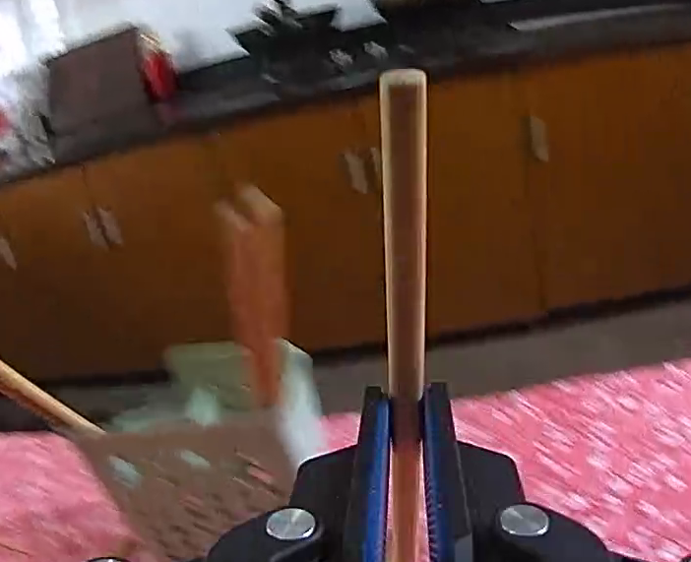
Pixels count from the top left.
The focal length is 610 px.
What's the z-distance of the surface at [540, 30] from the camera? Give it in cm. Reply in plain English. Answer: The camera is separated from the surface at [540, 30] by 147.1 centimeters.
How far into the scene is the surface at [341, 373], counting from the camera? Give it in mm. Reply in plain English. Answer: Along the camera's viewing axis, the surface at [341, 373] is 1662 millimeters out.
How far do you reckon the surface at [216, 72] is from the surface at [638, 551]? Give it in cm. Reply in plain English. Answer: The direct distance between the surface at [216, 72] and the surface at [638, 551] works out to 193.2 centimeters.
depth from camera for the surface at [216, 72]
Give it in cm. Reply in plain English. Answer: The depth of the surface at [216, 72] is 192.2 centimeters.
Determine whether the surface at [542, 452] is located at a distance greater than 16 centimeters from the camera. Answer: yes
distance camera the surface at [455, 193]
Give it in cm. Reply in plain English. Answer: The estimated depth of the surface at [455, 193] from the camera is 143.9 centimeters.
